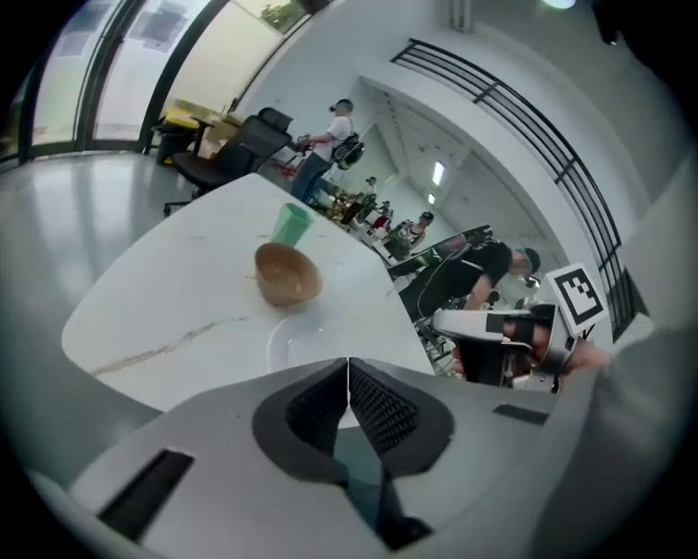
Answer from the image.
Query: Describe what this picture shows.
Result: A fisheye view over a gripper shows a white table with a green cup, a brown bowl and a pale round dish, in a bright room where several people are working.
Query: Looking at this photo, what's the depth of the bowl @ [289, 273]? No need to be exact.
Result: 297 millimetres
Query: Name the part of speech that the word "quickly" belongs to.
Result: The word "quickly" is an adverb.
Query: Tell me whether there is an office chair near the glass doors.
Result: Yes, a black office chair stands near the glass doors.
Query: Is pixel [404, 268] in excess of 2000 millimetres from the lens? Answer yes or no.
Result: no
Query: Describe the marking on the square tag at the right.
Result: A black-and-white blocky marker pattern
